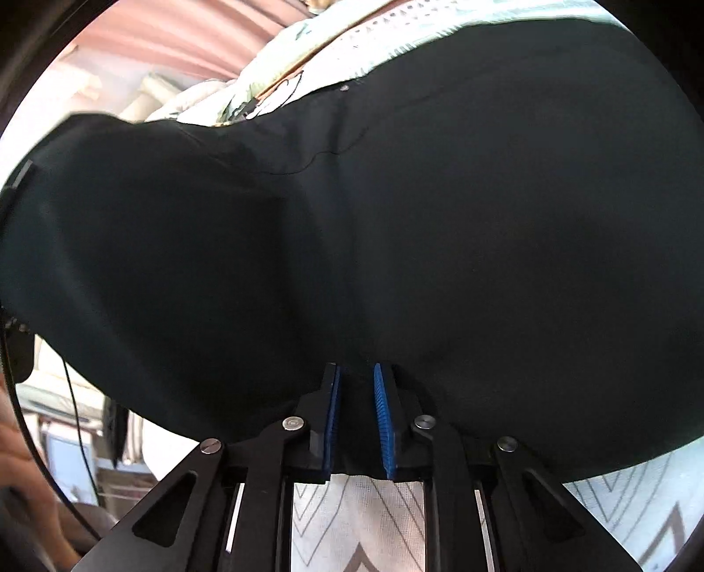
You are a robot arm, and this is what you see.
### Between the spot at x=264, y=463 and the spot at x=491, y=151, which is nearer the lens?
spot at x=264, y=463

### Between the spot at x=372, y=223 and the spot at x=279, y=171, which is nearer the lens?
spot at x=372, y=223

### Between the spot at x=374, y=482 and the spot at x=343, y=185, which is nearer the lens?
spot at x=374, y=482

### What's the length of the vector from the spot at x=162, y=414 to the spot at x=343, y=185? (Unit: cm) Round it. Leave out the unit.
18

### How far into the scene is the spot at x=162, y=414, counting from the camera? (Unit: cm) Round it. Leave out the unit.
11

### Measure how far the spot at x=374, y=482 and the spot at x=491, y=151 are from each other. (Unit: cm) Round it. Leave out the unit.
18

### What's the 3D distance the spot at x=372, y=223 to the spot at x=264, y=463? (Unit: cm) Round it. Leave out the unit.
13

